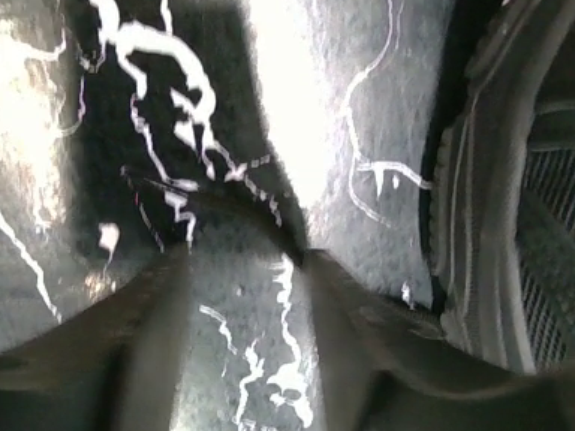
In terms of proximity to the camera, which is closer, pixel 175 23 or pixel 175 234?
pixel 175 23

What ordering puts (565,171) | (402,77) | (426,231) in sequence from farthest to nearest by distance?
(426,231)
(402,77)
(565,171)

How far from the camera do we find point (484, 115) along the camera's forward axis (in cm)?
13.3

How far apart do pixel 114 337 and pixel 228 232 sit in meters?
0.066

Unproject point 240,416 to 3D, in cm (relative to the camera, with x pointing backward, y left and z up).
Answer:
(-18.1, 1.5, -6.2)

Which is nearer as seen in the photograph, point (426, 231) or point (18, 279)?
point (18, 279)

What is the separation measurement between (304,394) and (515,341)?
0.066 m

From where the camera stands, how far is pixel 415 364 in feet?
0.263

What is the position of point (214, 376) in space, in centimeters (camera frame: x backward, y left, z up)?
(-17.1, 2.1, -4.7)

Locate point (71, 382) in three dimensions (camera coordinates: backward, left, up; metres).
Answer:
(-0.064, 0.024, -0.019)

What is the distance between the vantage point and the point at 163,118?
0.133 m

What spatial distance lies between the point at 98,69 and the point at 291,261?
0.070 m

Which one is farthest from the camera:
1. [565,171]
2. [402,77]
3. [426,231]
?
[426,231]

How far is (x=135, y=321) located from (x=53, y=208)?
0.055 metres

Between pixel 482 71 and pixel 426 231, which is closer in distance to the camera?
pixel 482 71

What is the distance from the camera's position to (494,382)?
71 mm

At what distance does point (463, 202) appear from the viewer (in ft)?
0.475

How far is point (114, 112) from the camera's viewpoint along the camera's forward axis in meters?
0.130

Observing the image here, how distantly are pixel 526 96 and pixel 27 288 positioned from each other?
0.125m

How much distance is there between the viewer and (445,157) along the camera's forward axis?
0.485 feet

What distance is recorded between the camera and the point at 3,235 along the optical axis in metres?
0.137

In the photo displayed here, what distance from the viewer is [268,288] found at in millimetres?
162
